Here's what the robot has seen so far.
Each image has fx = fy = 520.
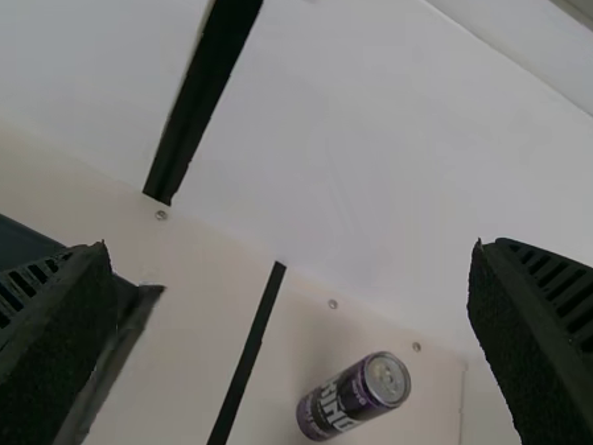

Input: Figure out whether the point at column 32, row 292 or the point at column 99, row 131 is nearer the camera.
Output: the point at column 32, row 292
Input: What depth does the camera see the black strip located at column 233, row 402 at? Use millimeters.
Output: 583 mm
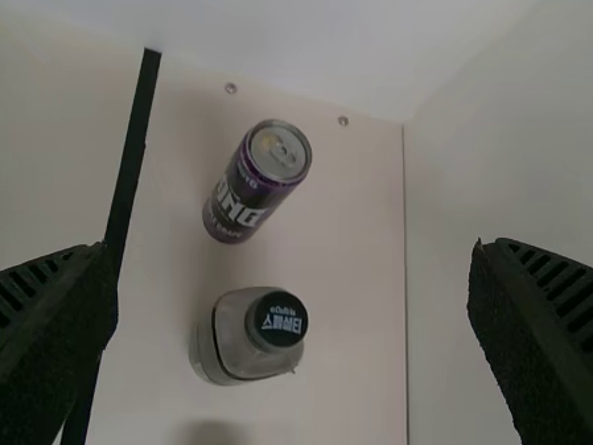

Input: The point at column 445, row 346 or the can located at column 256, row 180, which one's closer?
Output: the can located at column 256, row 180
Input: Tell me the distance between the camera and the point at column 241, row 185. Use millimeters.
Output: 418 mm
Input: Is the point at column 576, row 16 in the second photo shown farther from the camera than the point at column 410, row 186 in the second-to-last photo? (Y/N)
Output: N
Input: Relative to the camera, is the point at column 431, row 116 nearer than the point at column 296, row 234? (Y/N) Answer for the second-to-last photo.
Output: Y
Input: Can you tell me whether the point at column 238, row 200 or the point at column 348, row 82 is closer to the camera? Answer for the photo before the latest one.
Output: the point at column 348, row 82
